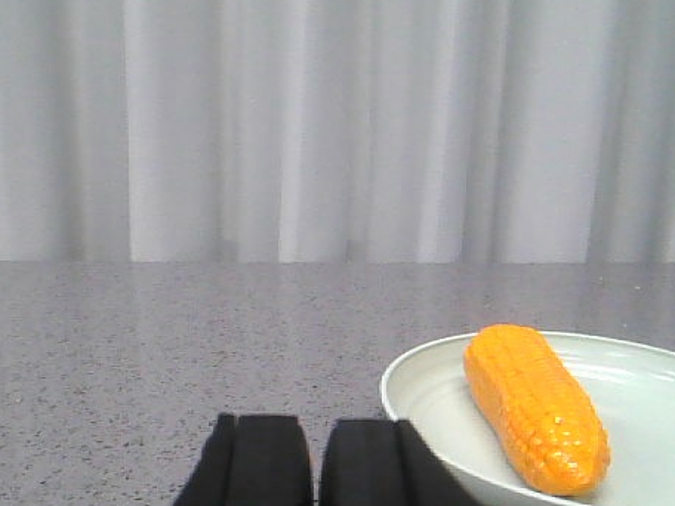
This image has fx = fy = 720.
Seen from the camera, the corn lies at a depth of 0.321 m.
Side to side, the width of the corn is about 0.044 m.
